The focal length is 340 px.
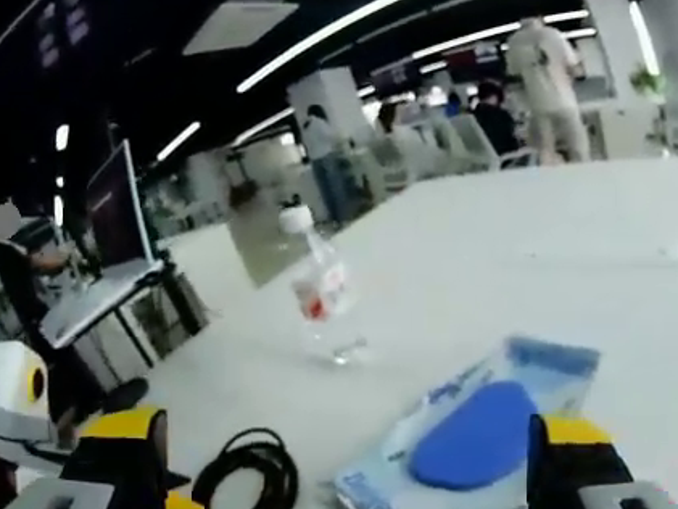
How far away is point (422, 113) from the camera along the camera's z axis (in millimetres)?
3370

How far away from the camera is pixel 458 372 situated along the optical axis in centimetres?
29.6

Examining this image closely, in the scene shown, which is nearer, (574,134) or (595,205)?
(595,205)

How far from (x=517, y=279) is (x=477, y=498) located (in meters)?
0.30

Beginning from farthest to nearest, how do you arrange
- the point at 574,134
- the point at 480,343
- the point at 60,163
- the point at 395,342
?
1. the point at 60,163
2. the point at 574,134
3. the point at 395,342
4. the point at 480,343

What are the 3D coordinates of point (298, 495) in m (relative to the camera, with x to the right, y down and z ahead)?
(-0.033, 0.192, 0.223)

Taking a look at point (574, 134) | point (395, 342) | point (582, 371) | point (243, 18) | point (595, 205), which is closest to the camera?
point (582, 371)

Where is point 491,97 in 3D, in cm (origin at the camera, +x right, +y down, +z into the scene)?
(117.0, -121.9, 224.5)

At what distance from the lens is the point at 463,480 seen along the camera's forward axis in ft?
0.58

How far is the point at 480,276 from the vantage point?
0.45 meters

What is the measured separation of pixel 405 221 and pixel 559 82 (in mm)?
2128

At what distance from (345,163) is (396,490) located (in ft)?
12.41

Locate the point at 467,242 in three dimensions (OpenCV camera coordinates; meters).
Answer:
(0.224, -0.022, 0.566)

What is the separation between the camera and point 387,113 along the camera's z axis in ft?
9.59

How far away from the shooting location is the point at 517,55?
194.0 centimetres

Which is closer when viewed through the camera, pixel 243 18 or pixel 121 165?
pixel 121 165

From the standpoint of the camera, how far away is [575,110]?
6.355 feet

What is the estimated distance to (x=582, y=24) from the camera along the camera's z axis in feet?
11.19

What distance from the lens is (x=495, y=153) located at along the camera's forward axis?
2101 mm

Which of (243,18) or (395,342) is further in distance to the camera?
(243,18)

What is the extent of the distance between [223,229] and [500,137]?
1.98 meters

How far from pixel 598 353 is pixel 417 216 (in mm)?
618

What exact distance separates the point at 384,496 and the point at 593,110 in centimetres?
319.6
